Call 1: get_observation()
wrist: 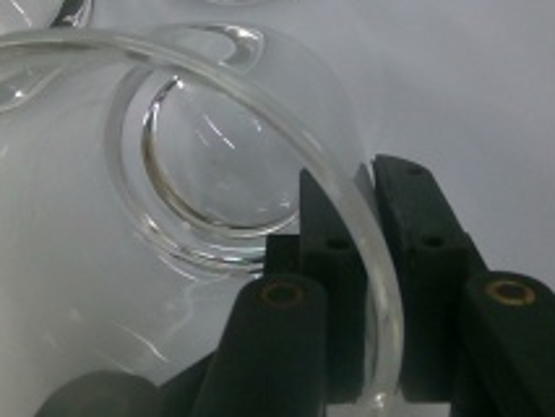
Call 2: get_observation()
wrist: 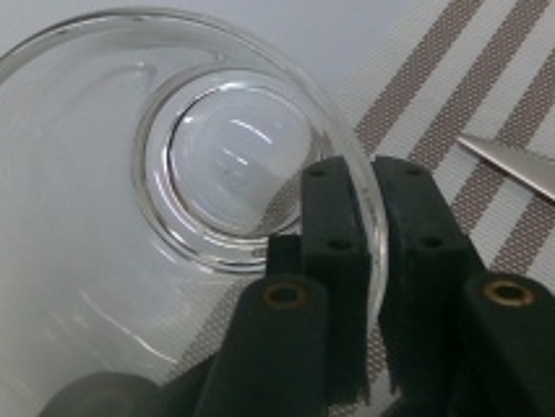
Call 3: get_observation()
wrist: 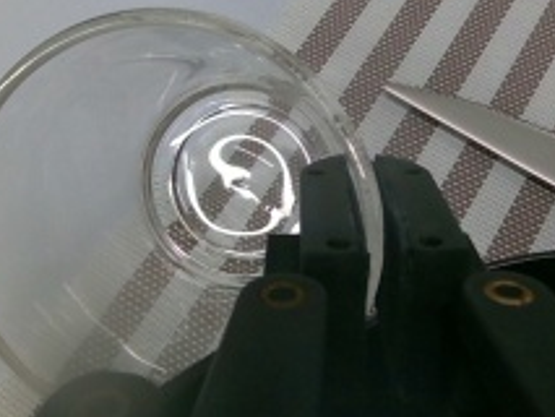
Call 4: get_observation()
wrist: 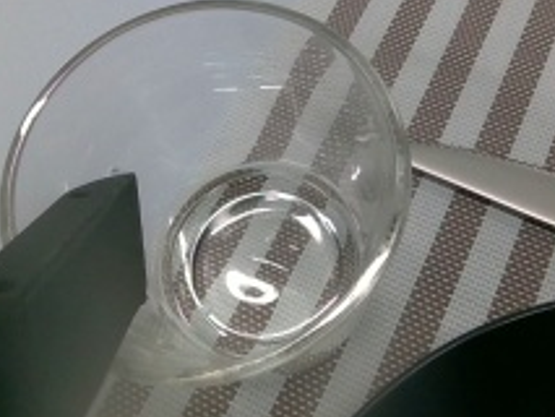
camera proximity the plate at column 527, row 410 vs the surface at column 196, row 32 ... The surface at column 196, row 32
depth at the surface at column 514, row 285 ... 169 mm
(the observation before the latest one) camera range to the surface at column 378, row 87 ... 197 mm
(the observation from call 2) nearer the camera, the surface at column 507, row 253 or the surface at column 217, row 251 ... The surface at column 217, row 251
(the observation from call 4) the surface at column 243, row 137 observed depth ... 197 mm
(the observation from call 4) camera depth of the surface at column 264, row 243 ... 183 mm
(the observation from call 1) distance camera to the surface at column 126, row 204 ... 153 mm
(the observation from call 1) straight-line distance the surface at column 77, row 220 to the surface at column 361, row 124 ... 84 mm
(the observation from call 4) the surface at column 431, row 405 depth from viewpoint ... 140 mm
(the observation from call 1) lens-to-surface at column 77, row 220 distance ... 152 mm
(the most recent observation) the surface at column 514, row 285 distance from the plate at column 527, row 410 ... 38 mm
